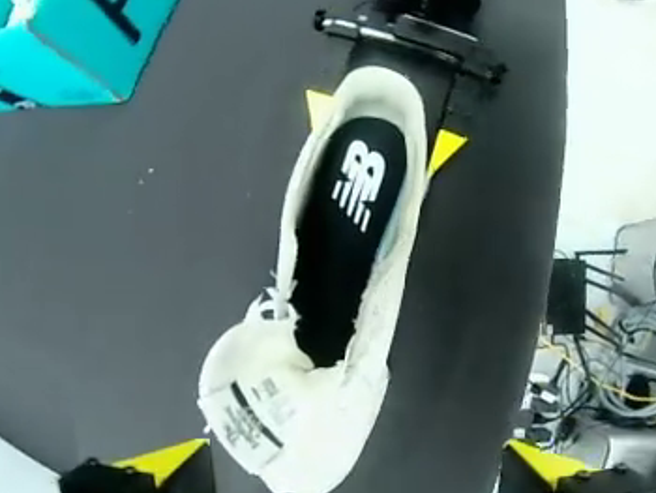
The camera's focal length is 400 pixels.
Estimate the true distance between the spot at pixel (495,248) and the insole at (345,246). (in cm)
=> Approximately 12.2 centimeters.
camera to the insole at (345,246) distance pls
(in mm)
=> I'd say 273 millimeters.
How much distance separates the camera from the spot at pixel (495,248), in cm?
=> Roughly 29.5 centimeters.
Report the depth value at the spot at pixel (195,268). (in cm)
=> Close to 31.2 centimeters.
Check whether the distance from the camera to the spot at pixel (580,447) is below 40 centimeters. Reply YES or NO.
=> NO
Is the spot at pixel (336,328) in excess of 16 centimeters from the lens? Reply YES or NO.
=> YES
